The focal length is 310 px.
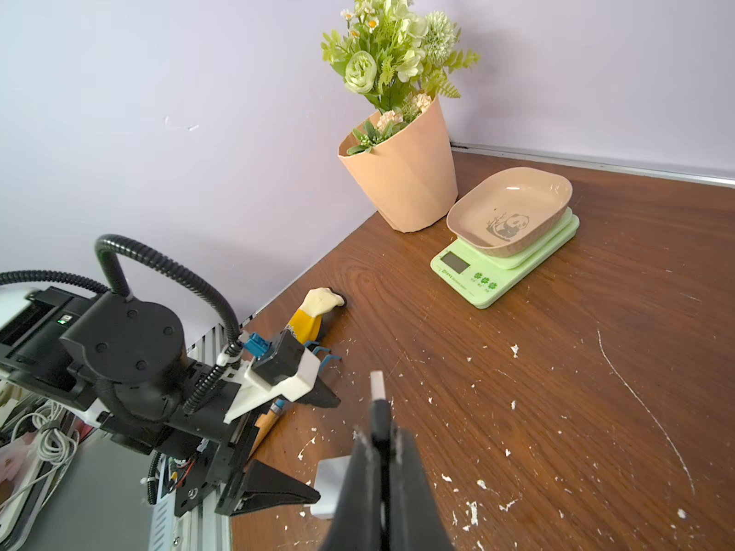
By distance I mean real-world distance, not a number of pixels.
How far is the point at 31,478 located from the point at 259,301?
534 millimetres

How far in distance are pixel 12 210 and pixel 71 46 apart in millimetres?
292

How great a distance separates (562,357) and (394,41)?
45.8 cm

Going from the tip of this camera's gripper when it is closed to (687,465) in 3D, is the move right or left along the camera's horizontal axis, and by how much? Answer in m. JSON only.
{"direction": "right", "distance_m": 0.240}

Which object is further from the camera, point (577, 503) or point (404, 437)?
point (577, 503)

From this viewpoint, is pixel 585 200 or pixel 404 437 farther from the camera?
pixel 585 200

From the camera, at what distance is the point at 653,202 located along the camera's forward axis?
38.9 centimetres

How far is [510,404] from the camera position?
0.319m

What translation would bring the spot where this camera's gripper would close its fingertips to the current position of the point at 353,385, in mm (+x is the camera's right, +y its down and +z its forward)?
(-21, 96, 347)

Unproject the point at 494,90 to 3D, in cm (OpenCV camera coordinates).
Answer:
(24.9, -33.6, 59.6)

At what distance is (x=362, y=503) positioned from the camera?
66mm

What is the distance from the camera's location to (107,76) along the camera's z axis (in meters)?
0.558

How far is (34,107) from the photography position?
535 mm

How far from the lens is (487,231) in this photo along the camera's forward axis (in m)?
0.459

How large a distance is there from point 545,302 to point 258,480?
35.7 cm

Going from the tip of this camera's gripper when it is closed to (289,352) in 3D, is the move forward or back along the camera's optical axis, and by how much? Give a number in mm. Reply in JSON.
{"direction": "forward", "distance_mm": 159}

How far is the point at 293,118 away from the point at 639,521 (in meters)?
0.772

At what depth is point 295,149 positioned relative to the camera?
71.4cm

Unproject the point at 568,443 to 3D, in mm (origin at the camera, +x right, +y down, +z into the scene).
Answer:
(181, 142, 272)

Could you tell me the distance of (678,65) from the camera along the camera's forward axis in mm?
348

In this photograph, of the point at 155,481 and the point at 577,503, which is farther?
the point at 155,481

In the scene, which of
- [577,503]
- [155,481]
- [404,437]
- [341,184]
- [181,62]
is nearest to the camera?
[404,437]

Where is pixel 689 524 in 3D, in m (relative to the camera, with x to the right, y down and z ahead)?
(0.225, 0.163, 0.207)

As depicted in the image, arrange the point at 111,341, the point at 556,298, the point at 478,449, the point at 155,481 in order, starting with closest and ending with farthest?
the point at 111,341
the point at 478,449
the point at 556,298
the point at 155,481

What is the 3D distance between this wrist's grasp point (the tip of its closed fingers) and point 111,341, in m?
0.213

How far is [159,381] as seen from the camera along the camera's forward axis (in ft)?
0.737

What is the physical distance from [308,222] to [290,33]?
36.6 centimetres
